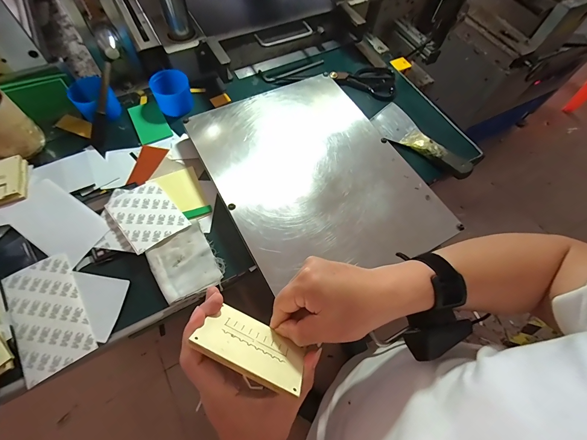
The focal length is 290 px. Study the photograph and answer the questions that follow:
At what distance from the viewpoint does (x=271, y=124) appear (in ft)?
1.60

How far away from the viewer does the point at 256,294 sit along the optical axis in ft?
1.32

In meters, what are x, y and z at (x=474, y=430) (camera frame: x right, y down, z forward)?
(0.124, 0.144, 0.197)

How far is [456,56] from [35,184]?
1.56 meters

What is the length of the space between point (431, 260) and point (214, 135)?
14.19 inches

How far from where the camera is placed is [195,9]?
0.59 meters

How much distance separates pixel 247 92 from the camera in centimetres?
58.0

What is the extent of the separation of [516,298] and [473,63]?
134.1cm

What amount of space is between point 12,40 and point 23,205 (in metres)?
0.24

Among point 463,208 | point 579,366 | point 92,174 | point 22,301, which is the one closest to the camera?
point 579,366

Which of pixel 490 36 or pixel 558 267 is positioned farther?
pixel 490 36

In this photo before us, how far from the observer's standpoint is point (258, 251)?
1.259 feet

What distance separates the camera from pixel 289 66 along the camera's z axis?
0.62 meters

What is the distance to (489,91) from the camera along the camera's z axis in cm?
132.5

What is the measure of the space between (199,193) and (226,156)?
7.3 centimetres

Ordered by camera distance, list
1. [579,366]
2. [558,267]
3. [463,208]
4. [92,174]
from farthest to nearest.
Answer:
[463,208] > [92,174] > [558,267] > [579,366]

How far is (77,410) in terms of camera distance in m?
1.04

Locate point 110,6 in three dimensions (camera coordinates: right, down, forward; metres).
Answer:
(-0.284, -0.331, 0.447)

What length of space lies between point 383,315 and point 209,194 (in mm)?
318

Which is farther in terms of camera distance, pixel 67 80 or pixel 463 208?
pixel 463 208

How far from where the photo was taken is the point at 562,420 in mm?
176

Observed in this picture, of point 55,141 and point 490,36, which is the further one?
point 490,36

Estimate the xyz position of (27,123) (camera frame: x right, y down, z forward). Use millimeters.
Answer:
(-424, -154, 459)
